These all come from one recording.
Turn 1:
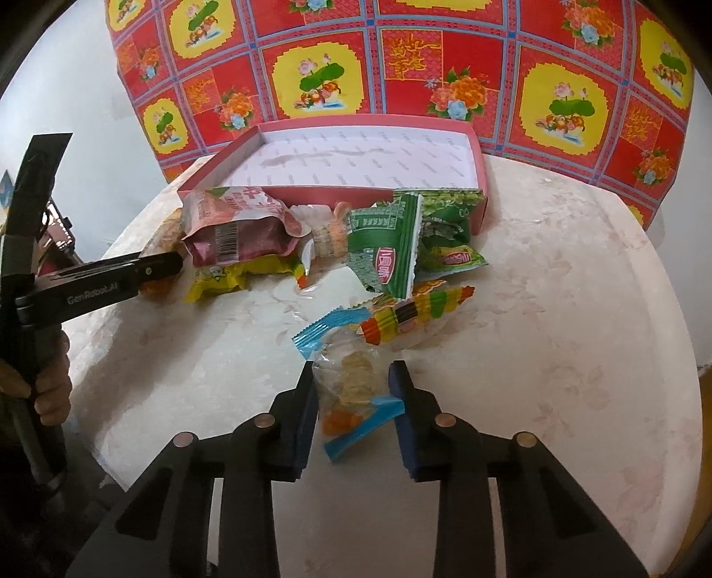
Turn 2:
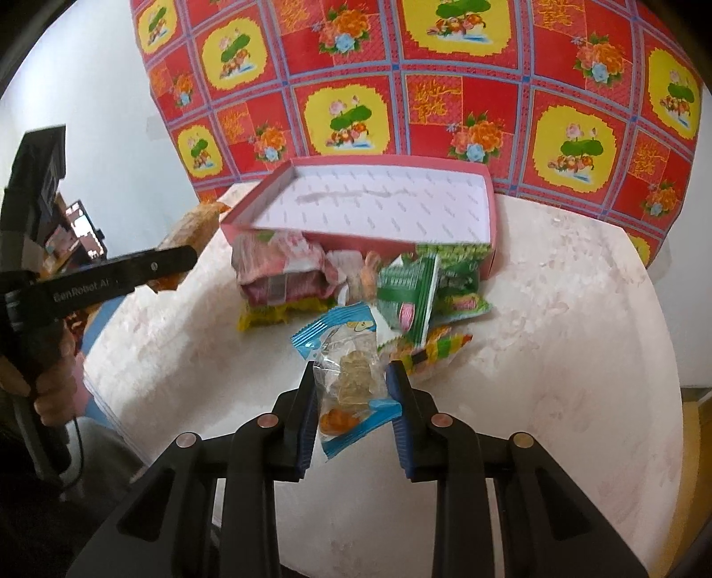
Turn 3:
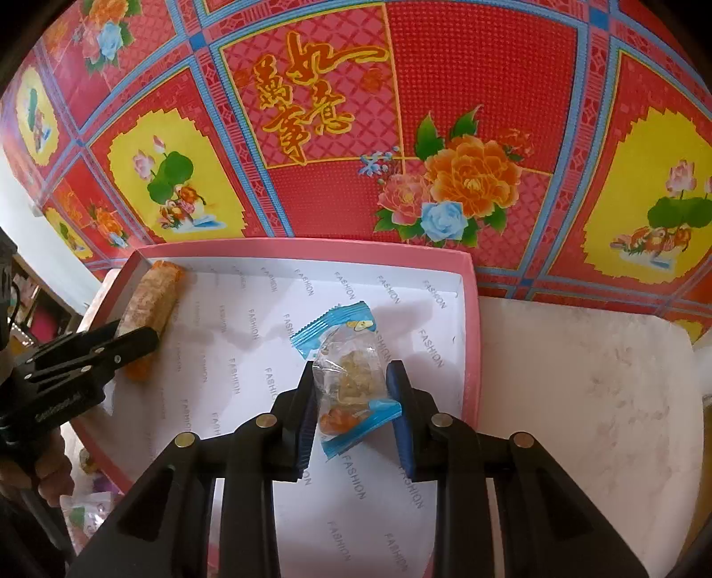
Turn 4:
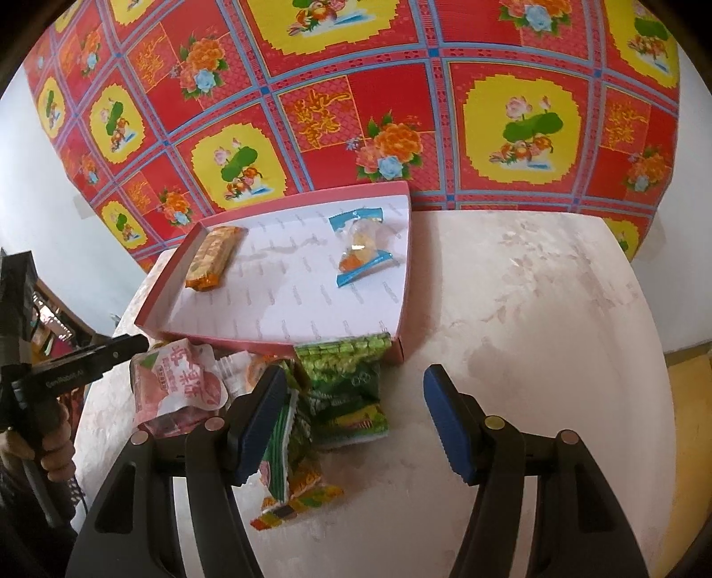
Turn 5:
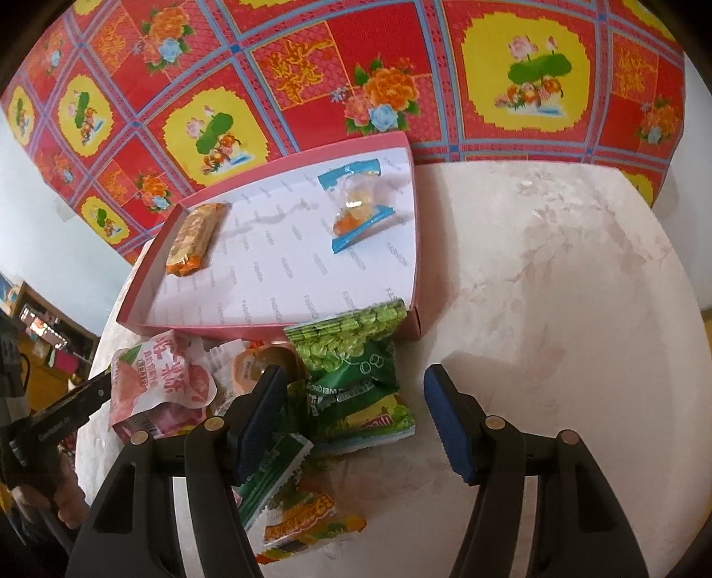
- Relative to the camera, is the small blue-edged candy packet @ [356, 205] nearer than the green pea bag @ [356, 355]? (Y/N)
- N
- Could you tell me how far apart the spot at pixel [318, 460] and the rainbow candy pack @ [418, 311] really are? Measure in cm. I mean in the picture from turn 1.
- Somewhere around 8 cm.
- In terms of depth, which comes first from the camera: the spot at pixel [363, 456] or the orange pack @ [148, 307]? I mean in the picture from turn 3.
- It looks like the spot at pixel [363, 456] is nearer.
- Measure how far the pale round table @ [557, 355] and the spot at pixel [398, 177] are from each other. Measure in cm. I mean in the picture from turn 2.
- Straight line: 29 cm.
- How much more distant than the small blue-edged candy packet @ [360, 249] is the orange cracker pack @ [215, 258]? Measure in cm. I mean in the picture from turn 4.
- Close to 6 cm.
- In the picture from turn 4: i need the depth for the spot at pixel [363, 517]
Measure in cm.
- 12 cm or so.
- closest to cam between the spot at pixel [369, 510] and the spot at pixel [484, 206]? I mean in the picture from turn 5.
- The spot at pixel [369, 510] sits closer.
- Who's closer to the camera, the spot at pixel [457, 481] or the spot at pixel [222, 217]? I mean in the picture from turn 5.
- The nearer one is the spot at pixel [457, 481].
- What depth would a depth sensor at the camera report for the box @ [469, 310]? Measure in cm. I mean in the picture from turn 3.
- It's roughly 12 cm from the lens.
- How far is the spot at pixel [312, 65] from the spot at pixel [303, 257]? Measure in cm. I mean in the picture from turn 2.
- About 27 cm, straight-line.
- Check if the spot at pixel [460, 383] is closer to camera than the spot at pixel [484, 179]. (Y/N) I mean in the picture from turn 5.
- Y
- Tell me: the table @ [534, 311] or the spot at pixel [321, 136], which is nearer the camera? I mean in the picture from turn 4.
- Closer: the table @ [534, 311]
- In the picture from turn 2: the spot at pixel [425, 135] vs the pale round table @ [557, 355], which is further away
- the spot at pixel [425, 135]
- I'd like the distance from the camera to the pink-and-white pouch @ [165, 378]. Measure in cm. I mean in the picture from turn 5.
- It's about 12 cm away.
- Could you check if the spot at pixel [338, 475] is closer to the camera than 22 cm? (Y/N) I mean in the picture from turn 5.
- Y
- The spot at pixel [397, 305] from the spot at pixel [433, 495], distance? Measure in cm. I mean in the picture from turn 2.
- 11 cm
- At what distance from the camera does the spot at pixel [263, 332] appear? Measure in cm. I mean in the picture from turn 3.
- Estimated at 16 cm.
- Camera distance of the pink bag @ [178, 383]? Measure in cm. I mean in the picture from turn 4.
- Roughly 15 cm.
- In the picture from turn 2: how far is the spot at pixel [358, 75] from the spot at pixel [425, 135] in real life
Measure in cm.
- Approximately 11 cm.
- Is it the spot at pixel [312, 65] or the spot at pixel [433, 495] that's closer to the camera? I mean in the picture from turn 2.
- It's the spot at pixel [433, 495].
